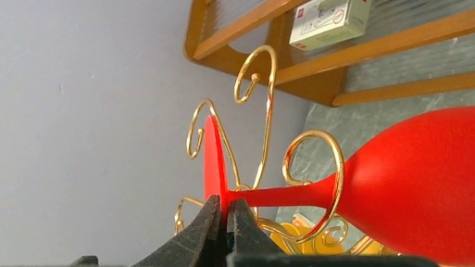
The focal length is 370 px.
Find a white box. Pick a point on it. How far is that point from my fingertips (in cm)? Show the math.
Where the fingertips would meet: at (235, 201), depth ≈ 14.9 cm
White box: at (333, 19), depth ≈ 42.7 cm
Ahead = object depth - fingertip depth = 42.7 - 14.9 = 27.8 cm
Right of the fingertips ≈ 11.0 cm
Down from the fingertips ≈ -18.3 cm
Total distance = √(ahead² + right² + down²) = √(27.8² + 11.0² + (-18.3)²) = 35.1 cm
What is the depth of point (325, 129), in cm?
69.7
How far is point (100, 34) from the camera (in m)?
0.584
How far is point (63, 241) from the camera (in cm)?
64.3
